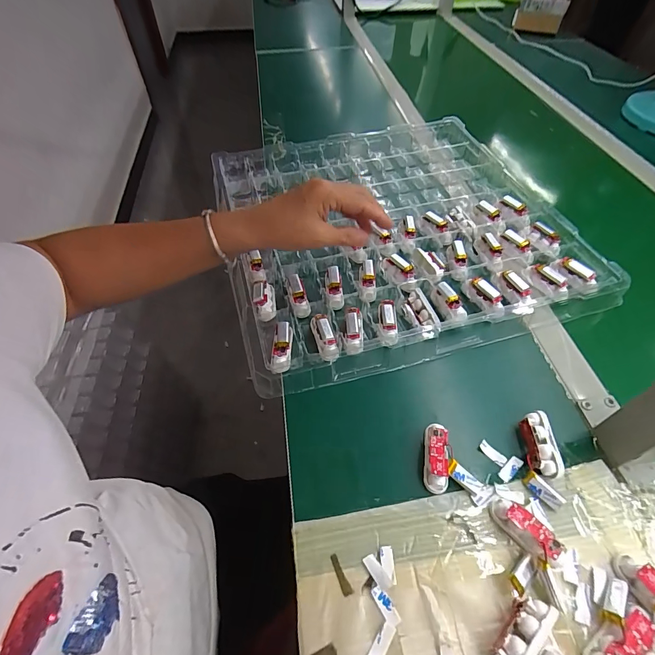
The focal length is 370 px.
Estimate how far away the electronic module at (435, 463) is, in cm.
34.5
